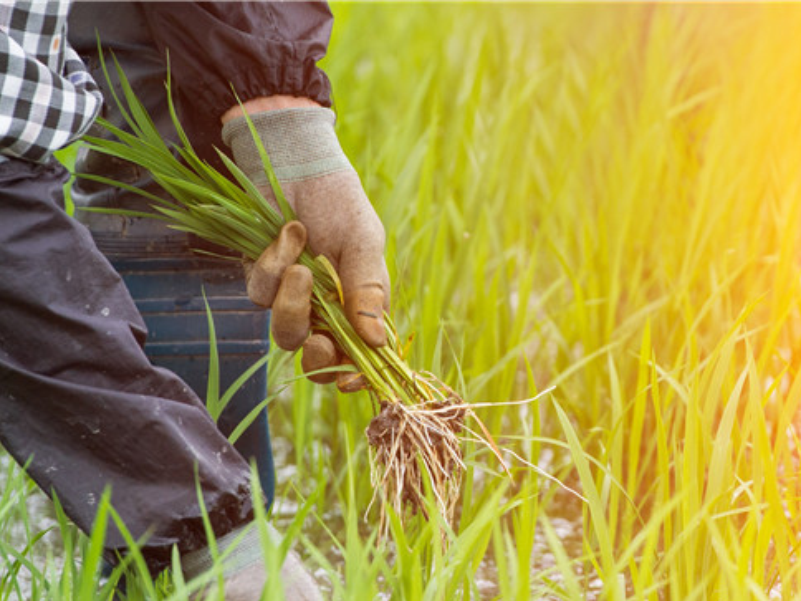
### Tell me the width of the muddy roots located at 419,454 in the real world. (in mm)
62mm.

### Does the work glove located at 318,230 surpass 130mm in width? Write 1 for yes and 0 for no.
0

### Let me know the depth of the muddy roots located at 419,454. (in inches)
55.1in.

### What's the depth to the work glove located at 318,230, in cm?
141.5cm.

